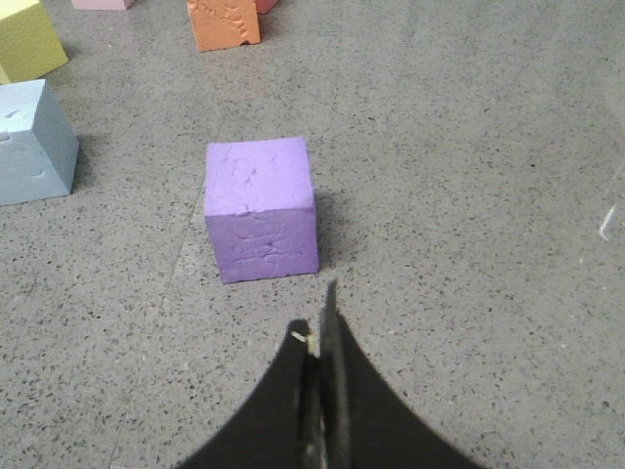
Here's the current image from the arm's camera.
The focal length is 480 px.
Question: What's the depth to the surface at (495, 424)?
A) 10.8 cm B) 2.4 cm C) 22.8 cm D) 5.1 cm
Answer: C)

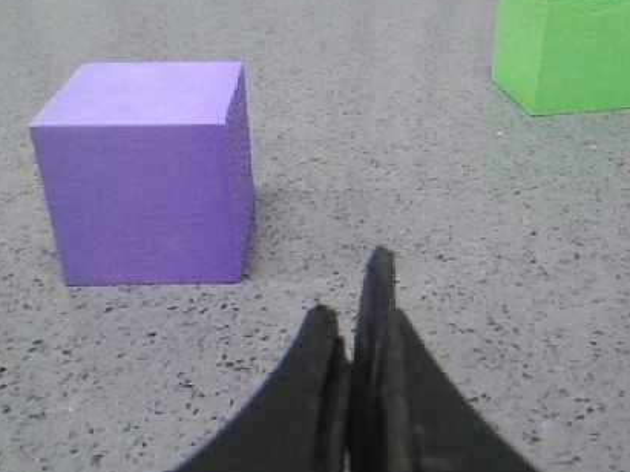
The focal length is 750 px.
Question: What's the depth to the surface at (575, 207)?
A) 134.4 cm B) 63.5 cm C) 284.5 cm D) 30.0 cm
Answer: D)

